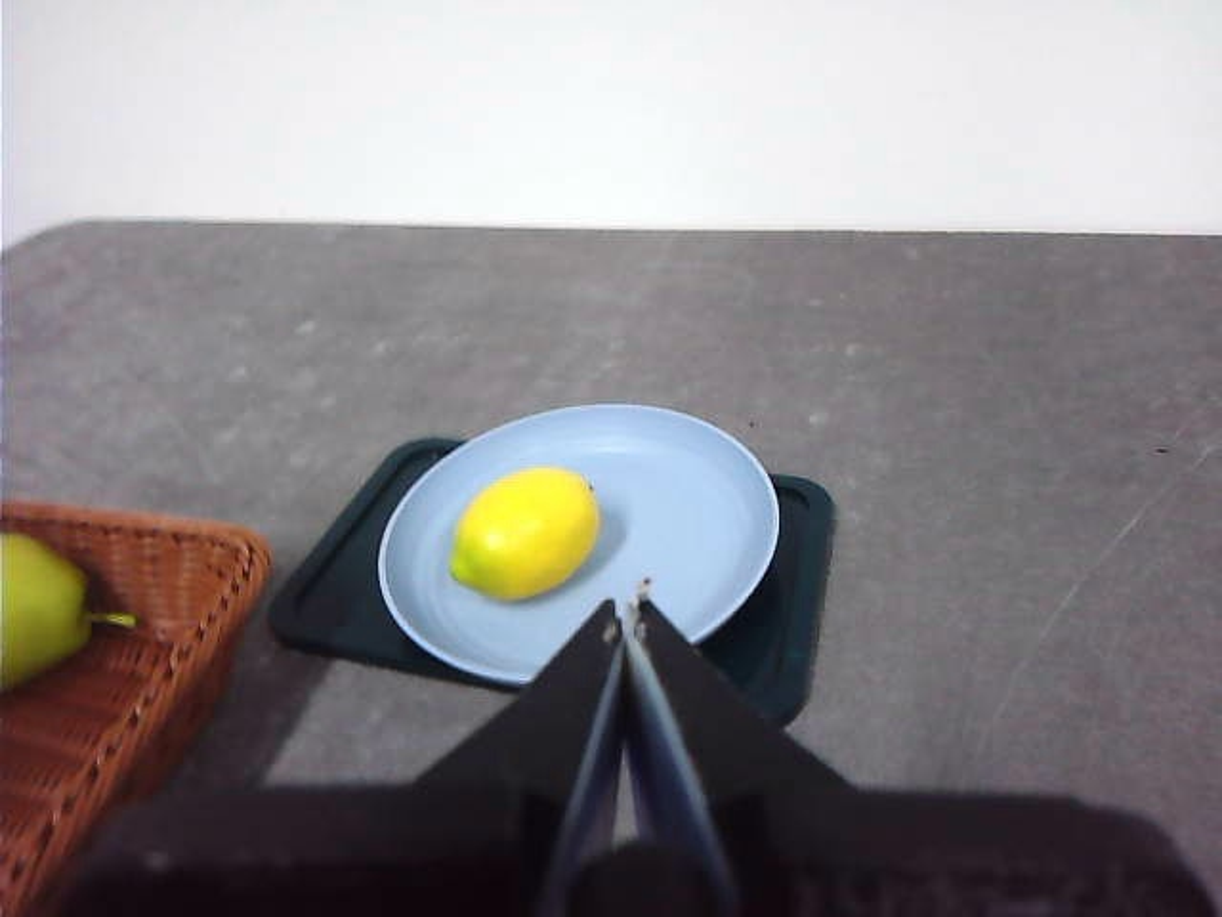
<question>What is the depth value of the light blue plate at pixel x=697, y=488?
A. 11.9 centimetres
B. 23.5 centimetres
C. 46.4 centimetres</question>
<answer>C</answer>
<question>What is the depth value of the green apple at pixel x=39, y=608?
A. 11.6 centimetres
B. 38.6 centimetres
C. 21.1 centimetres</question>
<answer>B</answer>
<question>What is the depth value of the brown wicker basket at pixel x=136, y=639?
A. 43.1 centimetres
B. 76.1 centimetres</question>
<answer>A</answer>
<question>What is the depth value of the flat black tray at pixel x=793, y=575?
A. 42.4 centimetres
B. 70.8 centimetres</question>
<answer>A</answer>
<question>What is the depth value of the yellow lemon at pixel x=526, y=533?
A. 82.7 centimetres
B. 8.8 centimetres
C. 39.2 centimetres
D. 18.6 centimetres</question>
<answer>C</answer>
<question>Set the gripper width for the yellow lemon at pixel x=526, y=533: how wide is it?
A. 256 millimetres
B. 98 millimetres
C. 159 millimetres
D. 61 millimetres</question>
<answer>D</answer>
